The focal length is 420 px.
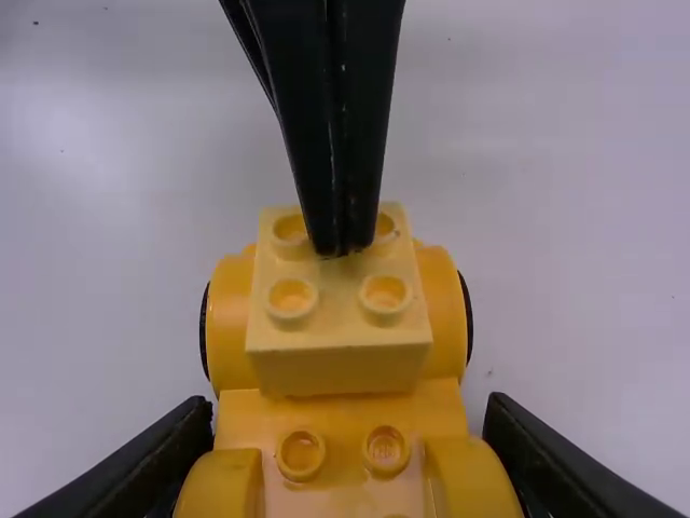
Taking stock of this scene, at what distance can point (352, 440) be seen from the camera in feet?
0.26

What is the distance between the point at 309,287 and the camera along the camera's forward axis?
74mm

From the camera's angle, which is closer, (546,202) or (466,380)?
(466,380)

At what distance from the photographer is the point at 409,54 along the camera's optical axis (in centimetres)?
22.1

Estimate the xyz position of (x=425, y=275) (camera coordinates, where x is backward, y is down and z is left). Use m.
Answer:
(-0.092, 0.003, -0.017)

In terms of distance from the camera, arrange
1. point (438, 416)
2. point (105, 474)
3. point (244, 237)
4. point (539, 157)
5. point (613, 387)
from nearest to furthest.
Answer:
1. point (105, 474)
2. point (438, 416)
3. point (613, 387)
4. point (244, 237)
5. point (539, 157)

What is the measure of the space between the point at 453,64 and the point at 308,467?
0.20 metres

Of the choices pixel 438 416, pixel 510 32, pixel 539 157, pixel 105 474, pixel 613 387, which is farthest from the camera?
pixel 510 32

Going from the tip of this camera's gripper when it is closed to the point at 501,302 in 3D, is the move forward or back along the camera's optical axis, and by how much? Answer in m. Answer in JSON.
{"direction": "forward", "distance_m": 0.032}

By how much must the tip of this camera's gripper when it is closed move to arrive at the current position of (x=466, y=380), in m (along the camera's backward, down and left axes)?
(-0.017, -0.004, -0.031)

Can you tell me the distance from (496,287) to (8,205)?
0.17m

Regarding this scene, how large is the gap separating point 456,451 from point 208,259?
9.7cm

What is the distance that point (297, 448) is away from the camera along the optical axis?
79 millimetres

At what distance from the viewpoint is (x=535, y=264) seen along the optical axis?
13.6 cm

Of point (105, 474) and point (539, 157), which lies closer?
point (105, 474)

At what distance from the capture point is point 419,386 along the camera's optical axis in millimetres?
87

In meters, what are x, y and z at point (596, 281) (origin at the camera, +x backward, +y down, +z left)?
(-0.132, 0.005, -0.079)

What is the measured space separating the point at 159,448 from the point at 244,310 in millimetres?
29

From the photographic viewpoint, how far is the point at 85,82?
0.21 meters

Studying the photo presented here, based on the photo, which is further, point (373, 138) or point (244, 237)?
point (244, 237)

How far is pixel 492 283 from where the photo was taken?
0.13 metres

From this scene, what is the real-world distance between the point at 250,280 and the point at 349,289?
2.5cm

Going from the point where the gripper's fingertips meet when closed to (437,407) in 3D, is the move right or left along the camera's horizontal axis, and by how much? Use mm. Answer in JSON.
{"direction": "right", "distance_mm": 17}

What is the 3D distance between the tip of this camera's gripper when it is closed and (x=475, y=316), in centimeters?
5.1

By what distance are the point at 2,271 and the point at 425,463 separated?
0.14 m

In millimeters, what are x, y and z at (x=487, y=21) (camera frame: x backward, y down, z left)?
(-246, -142, -83)

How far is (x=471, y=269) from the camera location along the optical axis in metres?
0.14
